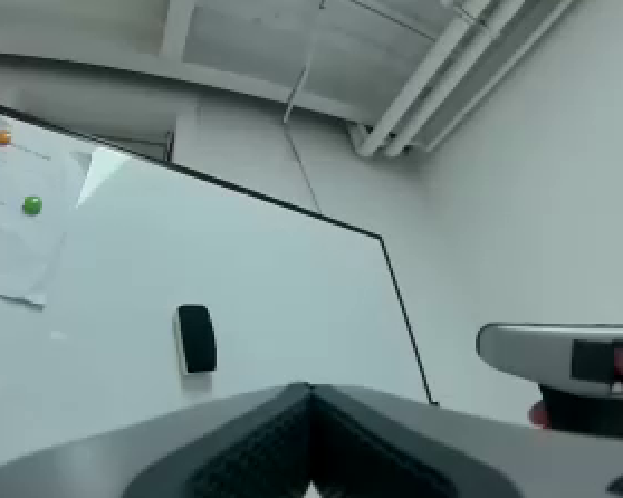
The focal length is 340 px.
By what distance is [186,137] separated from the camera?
1442mm

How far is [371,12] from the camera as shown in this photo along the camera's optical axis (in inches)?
59.62

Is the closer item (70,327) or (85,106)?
(70,327)

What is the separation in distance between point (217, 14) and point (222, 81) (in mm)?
334

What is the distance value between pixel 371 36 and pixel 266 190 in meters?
1.06

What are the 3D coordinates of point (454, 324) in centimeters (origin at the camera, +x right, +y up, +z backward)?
(72.2, -39.0, -162.2)

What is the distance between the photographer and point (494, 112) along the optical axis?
1635mm

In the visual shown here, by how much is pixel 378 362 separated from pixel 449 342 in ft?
2.84

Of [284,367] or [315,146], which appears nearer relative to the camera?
[284,367]

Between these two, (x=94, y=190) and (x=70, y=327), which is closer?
(x=70, y=327)

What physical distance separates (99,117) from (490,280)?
217.6 cm

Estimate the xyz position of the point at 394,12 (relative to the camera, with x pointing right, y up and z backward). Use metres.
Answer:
(0.445, 1.260, -1.533)

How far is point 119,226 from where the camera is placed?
544mm

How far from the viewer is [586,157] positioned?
124.0 centimetres

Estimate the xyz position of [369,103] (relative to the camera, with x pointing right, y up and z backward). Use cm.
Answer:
(38.2, 94.9, -207.0)

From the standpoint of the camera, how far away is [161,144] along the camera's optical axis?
1692 mm

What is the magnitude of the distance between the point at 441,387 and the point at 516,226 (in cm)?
86.6

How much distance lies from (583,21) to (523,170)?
82.7 cm

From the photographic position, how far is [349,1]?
4.731 ft

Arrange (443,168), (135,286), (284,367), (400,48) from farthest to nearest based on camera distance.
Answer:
1. (443,168)
2. (400,48)
3. (284,367)
4. (135,286)

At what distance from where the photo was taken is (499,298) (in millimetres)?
1597

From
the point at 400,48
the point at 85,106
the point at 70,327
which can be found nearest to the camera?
the point at 70,327

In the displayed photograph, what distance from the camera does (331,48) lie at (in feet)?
5.49
